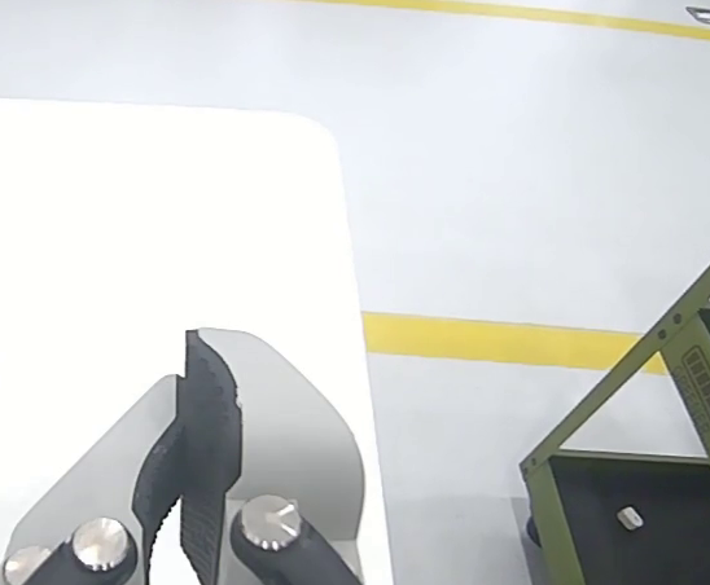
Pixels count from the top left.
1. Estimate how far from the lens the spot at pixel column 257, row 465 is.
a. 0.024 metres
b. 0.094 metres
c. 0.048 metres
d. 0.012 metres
b
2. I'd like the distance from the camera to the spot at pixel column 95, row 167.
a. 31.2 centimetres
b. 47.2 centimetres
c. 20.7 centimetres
b
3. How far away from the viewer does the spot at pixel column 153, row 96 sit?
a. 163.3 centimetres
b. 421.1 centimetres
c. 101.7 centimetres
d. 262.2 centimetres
a
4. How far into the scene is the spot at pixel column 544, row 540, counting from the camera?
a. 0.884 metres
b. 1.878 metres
a
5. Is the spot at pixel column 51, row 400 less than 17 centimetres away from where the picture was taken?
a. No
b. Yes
a
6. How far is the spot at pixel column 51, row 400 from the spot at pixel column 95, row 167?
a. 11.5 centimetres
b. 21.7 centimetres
b
